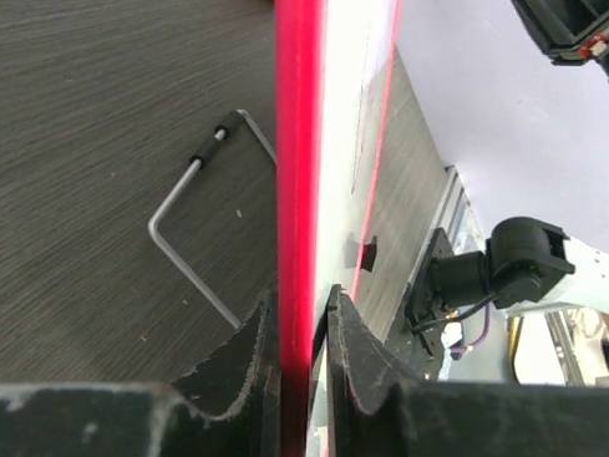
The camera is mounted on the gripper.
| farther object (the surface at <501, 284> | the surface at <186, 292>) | The surface at <501, 284> |
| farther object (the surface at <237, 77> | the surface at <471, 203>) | The surface at <471, 203> |
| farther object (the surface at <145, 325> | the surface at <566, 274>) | The surface at <566, 274> |
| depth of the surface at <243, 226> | 32.9 centimeters |
